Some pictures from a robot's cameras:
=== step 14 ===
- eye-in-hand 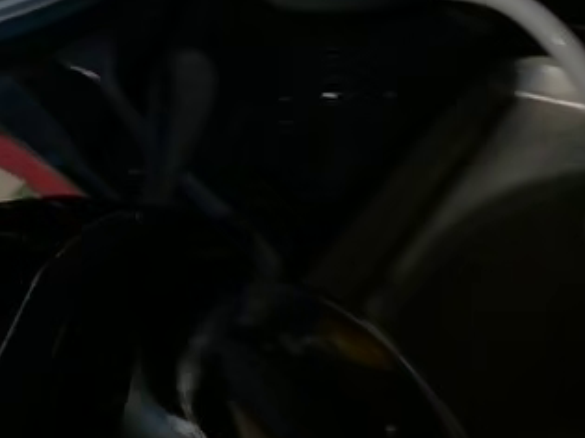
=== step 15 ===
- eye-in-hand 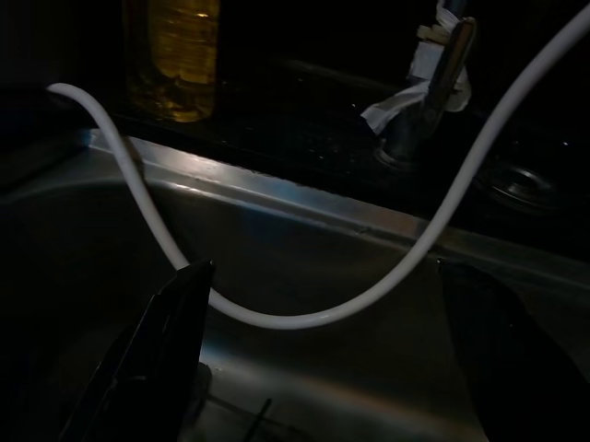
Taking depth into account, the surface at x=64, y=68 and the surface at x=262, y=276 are 24.9 cm apart.
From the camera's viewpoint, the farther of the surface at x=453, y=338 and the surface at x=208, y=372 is the surface at x=208, y=372.
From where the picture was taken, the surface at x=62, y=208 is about 28.1 cm away.
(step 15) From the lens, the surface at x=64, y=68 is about 32.5 cm away.
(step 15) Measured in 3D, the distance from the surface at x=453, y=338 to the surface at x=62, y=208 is 28.4 cm.
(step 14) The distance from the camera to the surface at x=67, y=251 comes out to 9.2 cm.
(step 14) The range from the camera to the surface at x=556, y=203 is 28.2 cm.
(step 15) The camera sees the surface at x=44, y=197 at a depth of 27.2 cm.
